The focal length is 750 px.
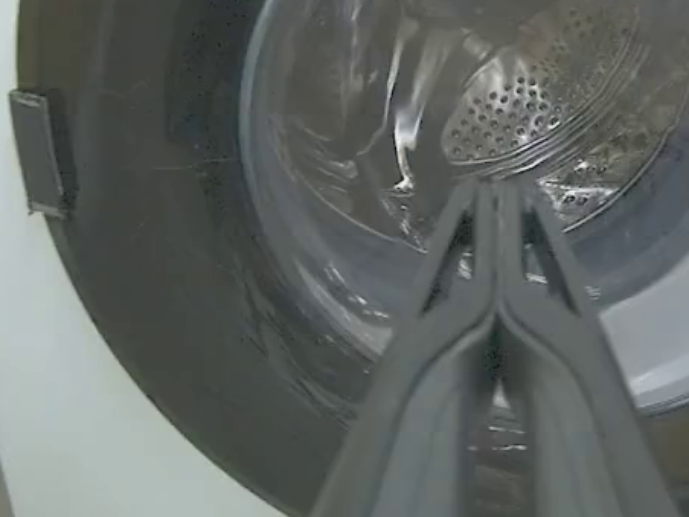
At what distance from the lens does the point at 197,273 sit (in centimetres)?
44.6

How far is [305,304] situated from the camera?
48.6 cm

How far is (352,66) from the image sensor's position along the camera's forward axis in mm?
443

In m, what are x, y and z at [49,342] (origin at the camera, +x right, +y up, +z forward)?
(-0.170, -0.048, 0.499)

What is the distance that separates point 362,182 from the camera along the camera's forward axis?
0.485 metres

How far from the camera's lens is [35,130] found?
385 mm

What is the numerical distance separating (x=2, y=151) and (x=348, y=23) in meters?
0.192

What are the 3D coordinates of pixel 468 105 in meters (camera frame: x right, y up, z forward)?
(0.076, 0.094, 0.460)

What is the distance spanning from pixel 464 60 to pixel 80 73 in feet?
0.679

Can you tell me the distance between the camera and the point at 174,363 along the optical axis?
46.6 centimetres

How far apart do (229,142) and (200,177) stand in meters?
0.025

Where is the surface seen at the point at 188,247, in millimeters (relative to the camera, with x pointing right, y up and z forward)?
(-83, 7, 438)

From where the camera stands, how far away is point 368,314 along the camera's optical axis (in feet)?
1.644

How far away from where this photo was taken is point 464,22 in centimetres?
43.0

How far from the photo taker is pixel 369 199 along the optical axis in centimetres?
49.1
